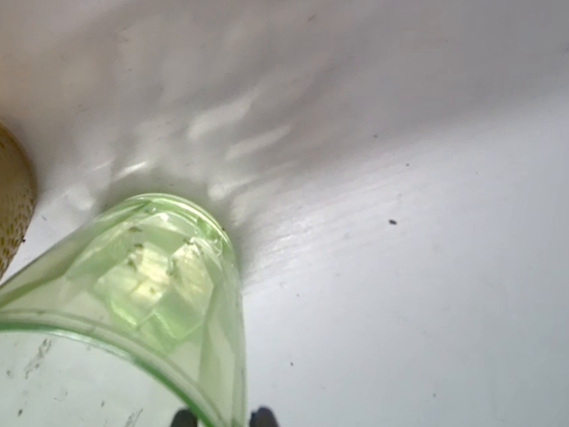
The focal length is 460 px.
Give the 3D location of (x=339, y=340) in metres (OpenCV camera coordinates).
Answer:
(0.018, 0.041, 0.169)

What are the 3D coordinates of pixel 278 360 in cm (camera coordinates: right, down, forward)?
(-0.3, 4.9, 17.3)

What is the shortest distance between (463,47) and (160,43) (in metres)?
0.08

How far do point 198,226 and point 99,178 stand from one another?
37mm

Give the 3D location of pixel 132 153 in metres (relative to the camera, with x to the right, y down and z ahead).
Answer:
(-0.050, -0.018, 0.142)

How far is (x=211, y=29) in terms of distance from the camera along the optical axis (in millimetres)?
126

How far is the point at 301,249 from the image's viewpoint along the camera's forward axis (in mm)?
155

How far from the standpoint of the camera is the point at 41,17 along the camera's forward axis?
0.12m

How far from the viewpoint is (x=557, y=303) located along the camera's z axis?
0.16m

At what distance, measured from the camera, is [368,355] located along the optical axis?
17.1 centimetres

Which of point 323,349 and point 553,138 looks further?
point 323,349

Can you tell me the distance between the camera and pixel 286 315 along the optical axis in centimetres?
16.5

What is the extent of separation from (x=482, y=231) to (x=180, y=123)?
0.10 m

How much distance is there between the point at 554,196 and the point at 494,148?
0.91 inches

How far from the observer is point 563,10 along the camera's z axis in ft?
0.41

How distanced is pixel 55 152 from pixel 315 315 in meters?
0.10

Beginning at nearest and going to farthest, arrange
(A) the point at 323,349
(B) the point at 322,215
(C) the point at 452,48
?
(C) the point at 452,48, (B) the point at 322,215, (A) the point at 323,349

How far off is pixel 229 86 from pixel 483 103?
0.235 feet

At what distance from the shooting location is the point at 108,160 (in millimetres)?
143

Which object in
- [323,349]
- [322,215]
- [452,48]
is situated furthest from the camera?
[323,349]

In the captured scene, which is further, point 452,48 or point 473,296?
point 473,296

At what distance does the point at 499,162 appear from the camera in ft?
0.46
